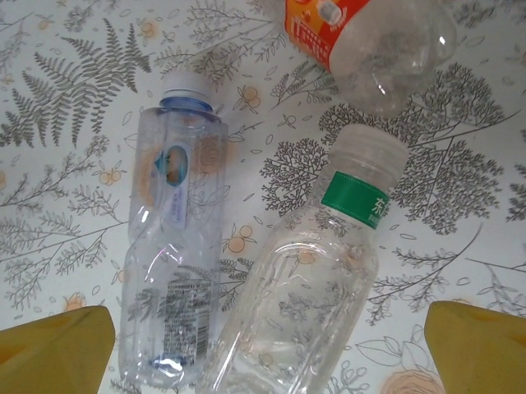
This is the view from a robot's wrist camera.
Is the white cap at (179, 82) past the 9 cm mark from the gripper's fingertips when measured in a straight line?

Yes

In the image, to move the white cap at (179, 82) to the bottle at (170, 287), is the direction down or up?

Down

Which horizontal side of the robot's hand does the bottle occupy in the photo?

Left

